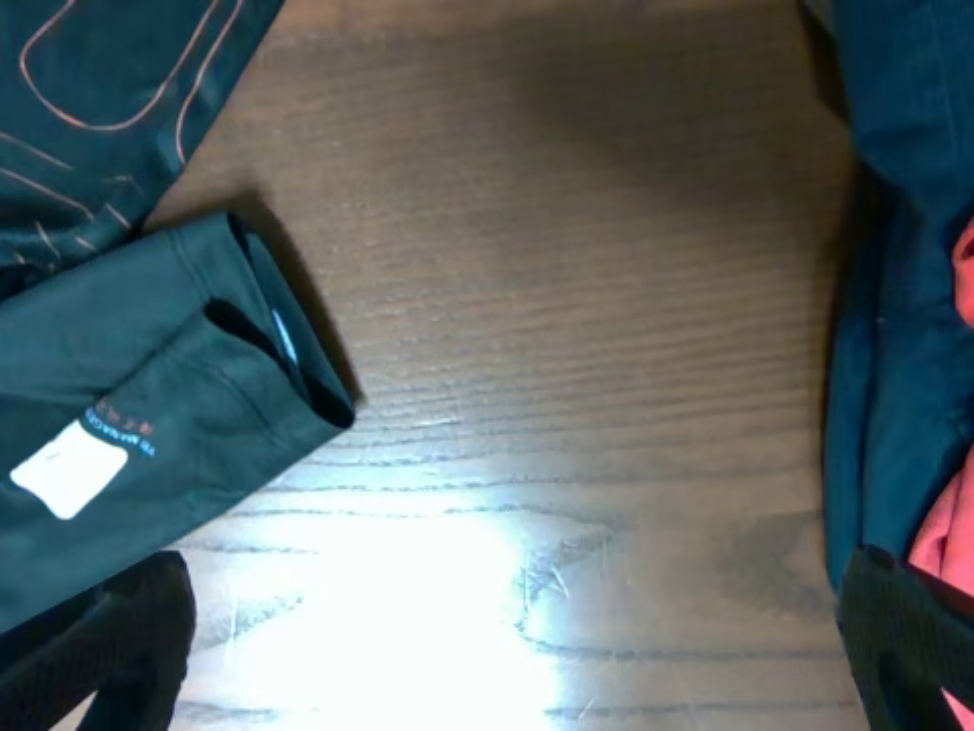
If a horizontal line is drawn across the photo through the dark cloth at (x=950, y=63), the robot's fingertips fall below it.
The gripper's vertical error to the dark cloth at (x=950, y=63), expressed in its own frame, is 7.1 cm up.
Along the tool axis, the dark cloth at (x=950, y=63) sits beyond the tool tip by 12.6 cm.
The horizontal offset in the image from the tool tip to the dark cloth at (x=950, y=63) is 12.1 cm right.
